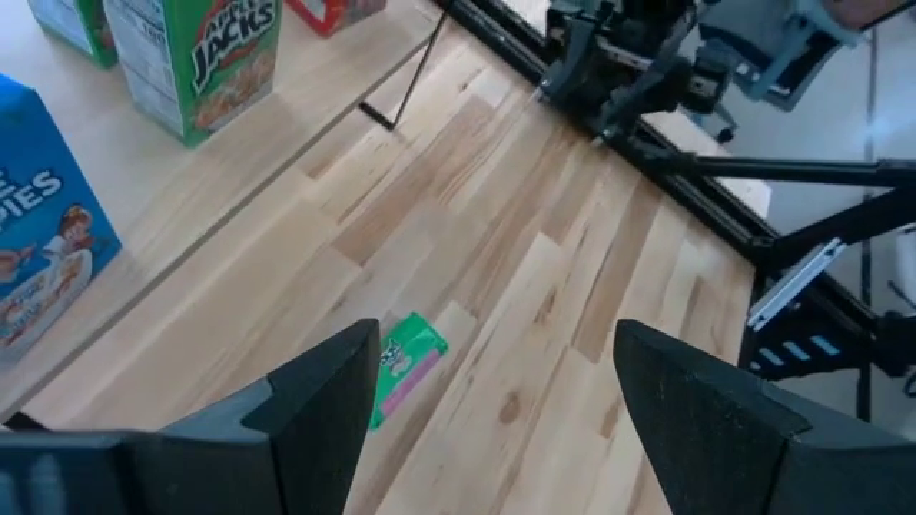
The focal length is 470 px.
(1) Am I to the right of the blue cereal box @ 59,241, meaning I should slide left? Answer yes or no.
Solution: yes
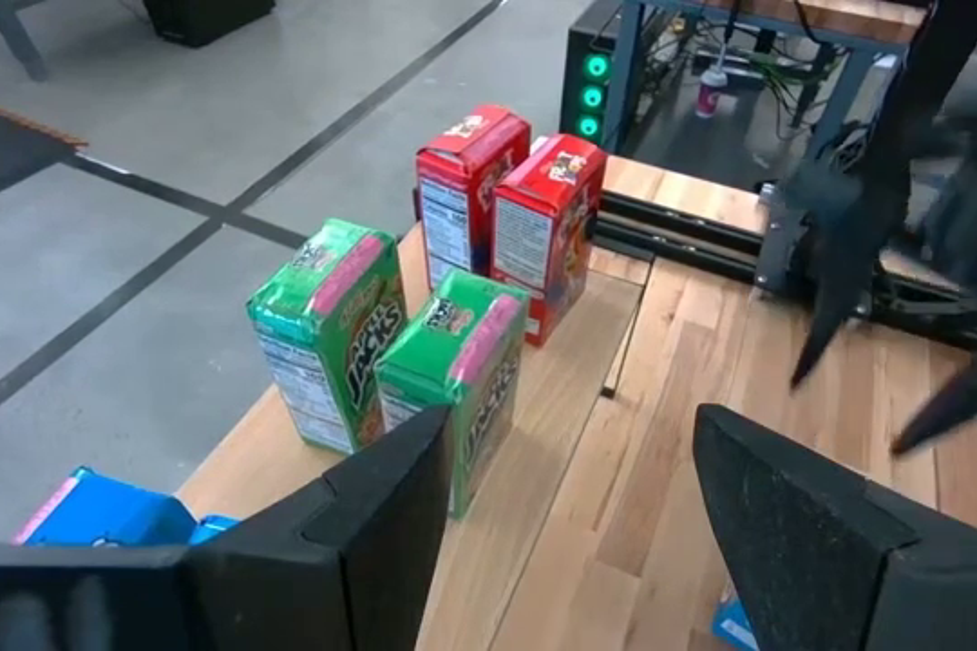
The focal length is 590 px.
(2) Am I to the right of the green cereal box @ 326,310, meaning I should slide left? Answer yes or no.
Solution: yes
